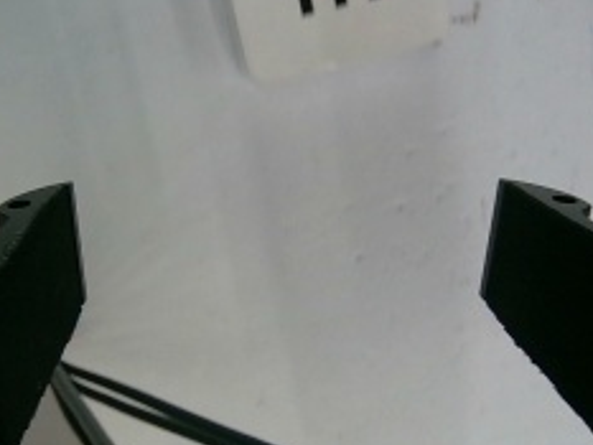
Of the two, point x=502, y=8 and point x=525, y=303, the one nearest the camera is point x=525, y=303.
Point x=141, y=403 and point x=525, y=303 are 9.5 inches apart.
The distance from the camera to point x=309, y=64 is 9.0 inches.
